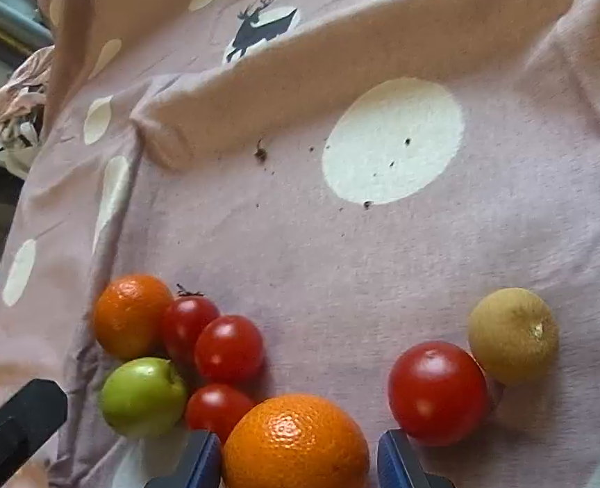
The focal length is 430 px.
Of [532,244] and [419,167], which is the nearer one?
[532,244]

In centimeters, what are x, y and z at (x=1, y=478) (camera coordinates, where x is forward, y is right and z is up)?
(9.1, -9.1, -6.4)

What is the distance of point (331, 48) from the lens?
7.99 inches

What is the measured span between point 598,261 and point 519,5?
122 mm

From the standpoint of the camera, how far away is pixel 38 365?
27.3 cm

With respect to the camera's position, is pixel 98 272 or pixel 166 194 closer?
pixel 98 272

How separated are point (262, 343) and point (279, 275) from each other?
32 millimetres

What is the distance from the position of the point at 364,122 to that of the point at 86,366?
0.184 metres

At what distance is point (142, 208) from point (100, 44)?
42.9 centimetres

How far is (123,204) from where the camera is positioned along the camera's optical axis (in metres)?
0.239

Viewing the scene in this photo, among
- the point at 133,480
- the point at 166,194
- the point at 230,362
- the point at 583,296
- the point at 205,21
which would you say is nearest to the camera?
the point at 583,296

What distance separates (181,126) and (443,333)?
199 millimetres

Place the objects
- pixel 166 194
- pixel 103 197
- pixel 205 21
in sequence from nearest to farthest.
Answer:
1. pixel 166 194
2. pixel 103 197
3. pixel 205 21

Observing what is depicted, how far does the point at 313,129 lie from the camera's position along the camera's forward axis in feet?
0.702

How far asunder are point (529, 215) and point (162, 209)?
198 millimetres

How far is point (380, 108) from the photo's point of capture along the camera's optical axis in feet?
0.641

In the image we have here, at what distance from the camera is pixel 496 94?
16.1 cm

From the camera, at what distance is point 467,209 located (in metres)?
0.147

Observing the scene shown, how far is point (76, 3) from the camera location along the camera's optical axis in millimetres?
473

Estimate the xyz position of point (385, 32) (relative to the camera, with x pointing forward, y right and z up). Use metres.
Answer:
(0.188, 0.040, 0.105)

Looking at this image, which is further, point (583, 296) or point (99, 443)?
point (99, 443)

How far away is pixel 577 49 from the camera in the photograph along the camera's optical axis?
0.412 ft

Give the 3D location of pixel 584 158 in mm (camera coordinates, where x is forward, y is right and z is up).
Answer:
(124, 97, 35)
